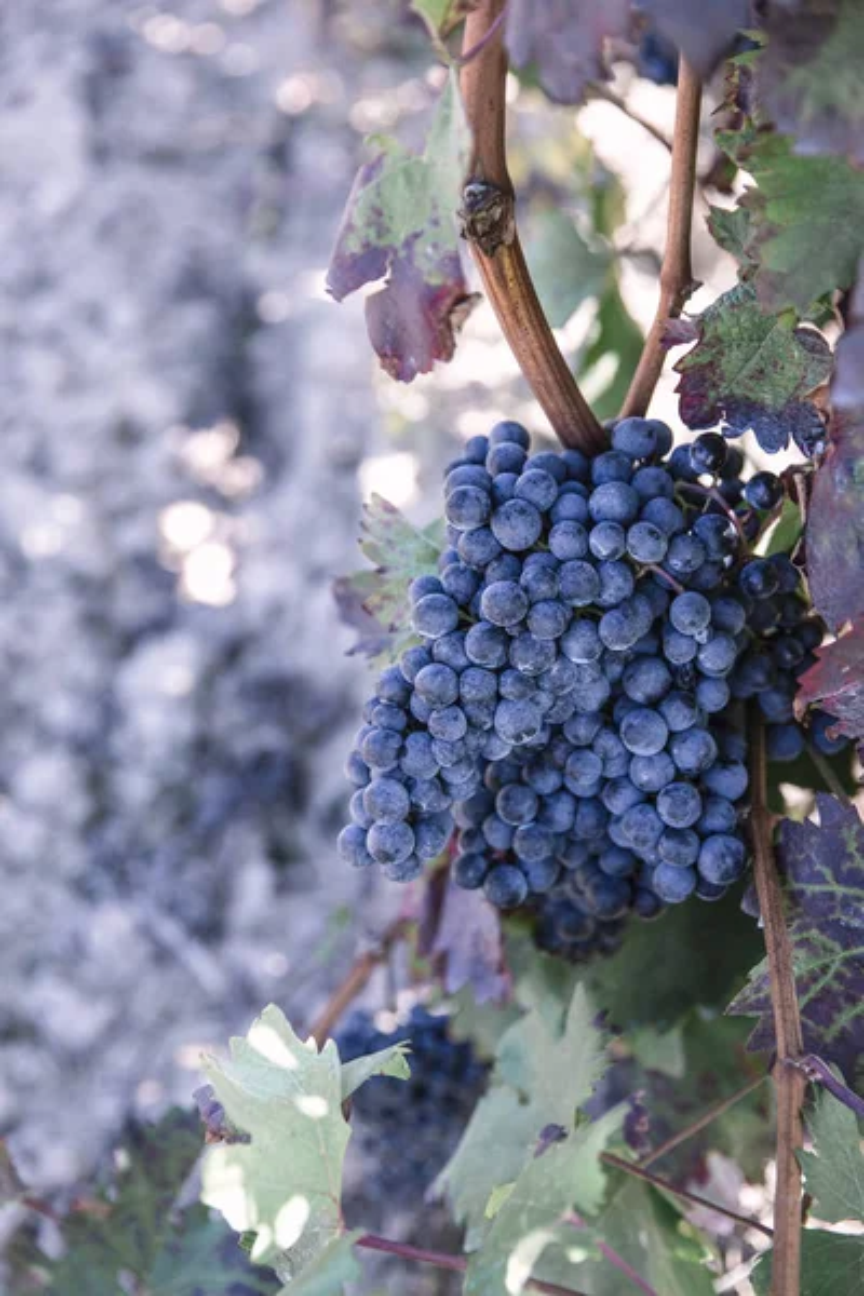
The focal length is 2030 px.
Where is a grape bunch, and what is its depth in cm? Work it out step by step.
Position in the image: (586, 683)
Opposite edges: (495, 903), (707, 433)
Size in pixels = √((707 − 495)² + (903 − 433)²) = 516 px
Actual size ≈ 16.0 cm
Depth = focal length × actual size ÷ size in pixels = 2030 × 16.0 ÷ 516 = 62.9 cm
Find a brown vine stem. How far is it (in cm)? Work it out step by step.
Position in the image: (785, 1035)
Opposite edges: (754, 716), (793, 1294)
Size in pixels = √((793 − 754)² + (1294 − 716)²) = 579 px
Actual size ≈ 17.5 cm
Depth = focal length × actual size ÷ size in pixels = 2030 × 17.5 ÷ 579 = 61.4 cm
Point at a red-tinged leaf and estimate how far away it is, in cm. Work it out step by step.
Position in the image: (409, 245)
Opposite edges: (396, 376), (452, 76)
Size in pixels = √((452 − 396)² + (376 − 76)²) = 305 px
Actual size ≈ 9.4 cm
Depth = focal length × actual size ÷ size in pixels = 2030 × 9.4 ÷ 305 = 62.6 cm
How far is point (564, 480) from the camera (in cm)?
63.4
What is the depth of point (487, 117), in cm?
60.8
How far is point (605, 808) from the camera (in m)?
0.659
